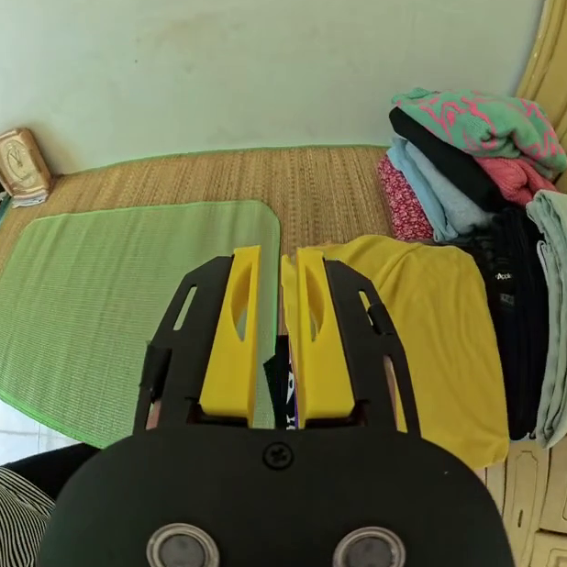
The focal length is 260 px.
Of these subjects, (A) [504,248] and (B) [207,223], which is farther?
(B) [207,223]

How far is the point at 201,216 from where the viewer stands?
25.54 inches

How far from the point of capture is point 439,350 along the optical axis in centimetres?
29.1

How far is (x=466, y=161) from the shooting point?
395 millimetres

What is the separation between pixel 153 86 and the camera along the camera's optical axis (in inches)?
22.34

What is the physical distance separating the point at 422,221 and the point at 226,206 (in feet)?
1.61

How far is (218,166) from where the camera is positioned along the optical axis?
0.75 m

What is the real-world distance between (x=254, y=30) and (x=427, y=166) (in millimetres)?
548

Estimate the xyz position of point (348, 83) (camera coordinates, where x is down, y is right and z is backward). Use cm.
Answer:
(-56.4, 18.7, -58.8)

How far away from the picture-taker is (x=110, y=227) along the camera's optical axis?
0.65 metres

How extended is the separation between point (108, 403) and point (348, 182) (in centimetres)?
82.7

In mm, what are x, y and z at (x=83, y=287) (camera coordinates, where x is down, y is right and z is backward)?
(21, -527, -565)

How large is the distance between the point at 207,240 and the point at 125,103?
54.8cm

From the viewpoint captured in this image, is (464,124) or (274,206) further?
(274,206)

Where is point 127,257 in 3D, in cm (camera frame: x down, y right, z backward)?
(-6.2, -40.5, -59.9)

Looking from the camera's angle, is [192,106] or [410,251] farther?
[192,106]

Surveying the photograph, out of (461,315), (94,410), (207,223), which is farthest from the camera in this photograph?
(207,223)

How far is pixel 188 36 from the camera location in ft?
1.48

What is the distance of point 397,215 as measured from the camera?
1.864ft

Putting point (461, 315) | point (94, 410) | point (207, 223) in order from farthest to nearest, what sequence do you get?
point (207, 223) → point (94, 410) → point (461, 315)

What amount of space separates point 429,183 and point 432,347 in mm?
404

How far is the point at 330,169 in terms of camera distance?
28.78 inches

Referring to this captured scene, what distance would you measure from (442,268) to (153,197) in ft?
2.48
